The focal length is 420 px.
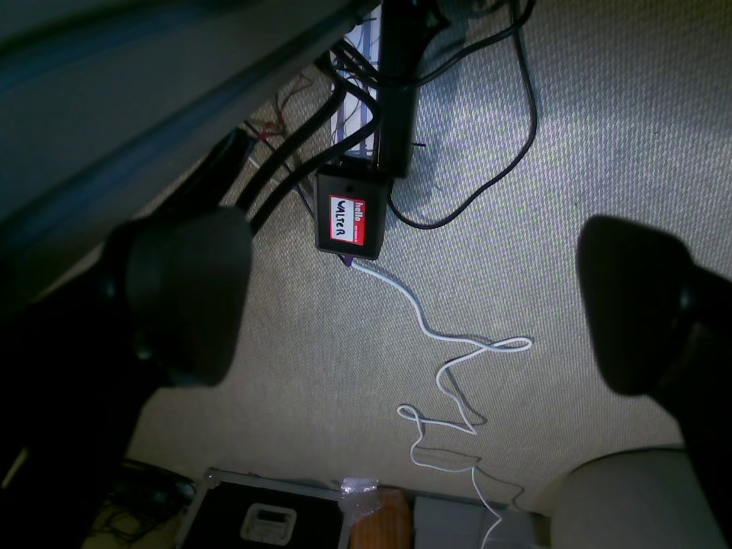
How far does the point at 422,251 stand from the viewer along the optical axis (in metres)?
0.72

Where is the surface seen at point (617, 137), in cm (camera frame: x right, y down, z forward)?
(34.0, -18.6, 53.1)

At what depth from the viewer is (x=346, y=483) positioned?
4.440ft

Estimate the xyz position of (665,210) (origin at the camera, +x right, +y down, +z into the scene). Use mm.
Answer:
(445, -95, 577)

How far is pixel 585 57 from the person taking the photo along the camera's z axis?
48.4 centimetres

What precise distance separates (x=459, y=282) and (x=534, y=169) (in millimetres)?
244

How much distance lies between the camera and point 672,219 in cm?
58.2

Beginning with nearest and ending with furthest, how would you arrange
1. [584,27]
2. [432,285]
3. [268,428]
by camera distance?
[584,27], [432,285], [268,428]

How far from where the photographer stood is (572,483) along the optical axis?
101.6 centimetres

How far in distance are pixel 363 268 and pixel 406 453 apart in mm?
661

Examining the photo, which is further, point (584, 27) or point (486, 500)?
point (486, 500)

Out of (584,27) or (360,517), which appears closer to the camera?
(584,27)

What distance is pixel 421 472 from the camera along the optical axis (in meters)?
1.23

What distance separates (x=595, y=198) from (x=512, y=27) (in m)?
0.27

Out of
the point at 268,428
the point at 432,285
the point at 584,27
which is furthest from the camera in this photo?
the point at 268,428

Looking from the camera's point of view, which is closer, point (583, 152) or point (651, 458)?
point (583, 152)

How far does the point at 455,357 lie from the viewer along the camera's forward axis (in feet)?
2.87

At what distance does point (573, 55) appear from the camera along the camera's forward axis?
485mm

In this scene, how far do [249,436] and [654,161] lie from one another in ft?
3.93

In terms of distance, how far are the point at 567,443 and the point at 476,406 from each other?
26.6 centimetres

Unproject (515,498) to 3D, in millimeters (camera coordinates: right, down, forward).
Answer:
(455, 682, 1228)

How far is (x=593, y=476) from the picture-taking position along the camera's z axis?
0.99 meters

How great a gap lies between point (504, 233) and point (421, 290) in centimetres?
19.3
